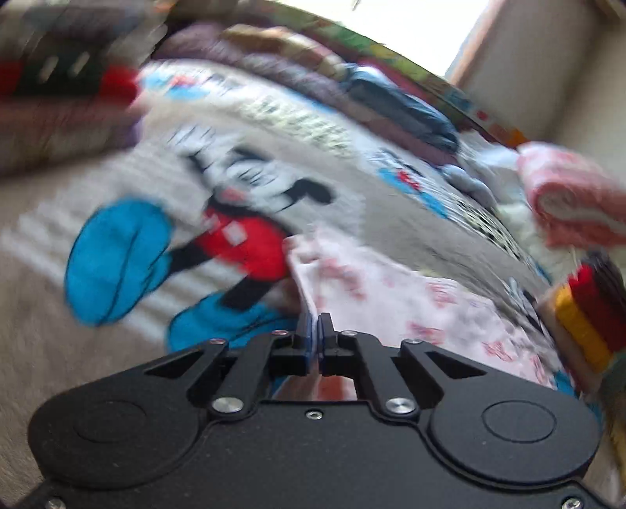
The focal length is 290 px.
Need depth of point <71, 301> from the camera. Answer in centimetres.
About 12.5 cm from the camera.
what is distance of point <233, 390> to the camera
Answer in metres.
That's 0.064 m.
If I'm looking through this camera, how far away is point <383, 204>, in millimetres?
446 mm, roughly.
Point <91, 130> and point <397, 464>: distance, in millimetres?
Somewhere around 340 mm.
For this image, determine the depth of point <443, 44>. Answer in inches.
Roughly 50.1 in from the viewpoint.
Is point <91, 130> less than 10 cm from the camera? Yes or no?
No
